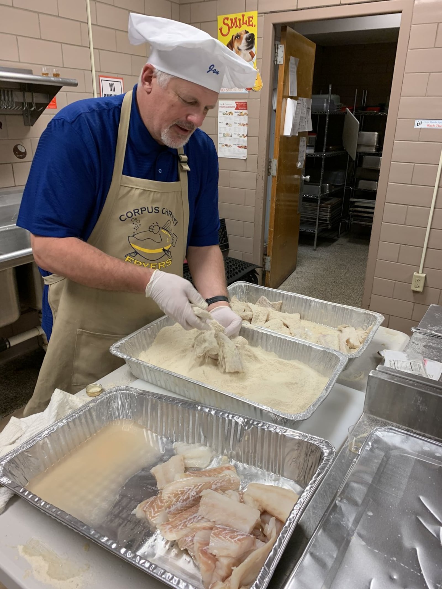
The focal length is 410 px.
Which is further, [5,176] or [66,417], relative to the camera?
[5,176]

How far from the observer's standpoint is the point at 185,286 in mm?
1352

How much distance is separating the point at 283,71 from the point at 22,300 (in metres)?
2.70

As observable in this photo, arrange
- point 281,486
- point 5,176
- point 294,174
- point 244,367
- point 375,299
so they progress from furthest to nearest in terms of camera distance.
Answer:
point 294,174, point 375,299, point 5,176, point 244,367, point 281,486

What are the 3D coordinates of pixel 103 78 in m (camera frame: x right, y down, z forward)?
(-0.85, -1.57, 3.00)

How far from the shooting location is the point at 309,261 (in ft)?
17.4

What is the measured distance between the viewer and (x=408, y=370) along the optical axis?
1153 mm

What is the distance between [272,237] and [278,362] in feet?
8.66

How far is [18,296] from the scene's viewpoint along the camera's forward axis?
2561 millimetres

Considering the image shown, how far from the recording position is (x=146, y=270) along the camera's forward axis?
4.49 ft

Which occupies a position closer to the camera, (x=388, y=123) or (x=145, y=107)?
(x=145, y=107)

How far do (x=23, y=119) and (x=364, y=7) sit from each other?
7.87 feet

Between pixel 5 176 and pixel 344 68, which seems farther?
pixel 344 68

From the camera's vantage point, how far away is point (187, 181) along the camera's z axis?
157 centimetres

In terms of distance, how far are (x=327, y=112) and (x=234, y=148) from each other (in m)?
2.03

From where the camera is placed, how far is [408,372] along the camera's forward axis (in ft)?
3.29

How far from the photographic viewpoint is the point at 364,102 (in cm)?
636

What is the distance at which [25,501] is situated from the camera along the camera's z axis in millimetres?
855

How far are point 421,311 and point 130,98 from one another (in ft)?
8.74

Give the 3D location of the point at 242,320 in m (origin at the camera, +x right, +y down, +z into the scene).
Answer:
(0.09, 0.10, 1.63)

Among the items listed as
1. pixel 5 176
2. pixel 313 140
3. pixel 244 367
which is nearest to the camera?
pixel 244 367

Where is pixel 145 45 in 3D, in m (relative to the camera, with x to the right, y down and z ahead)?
(-0.60, -1.97, 3.27)

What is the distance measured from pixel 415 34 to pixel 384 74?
156 inches
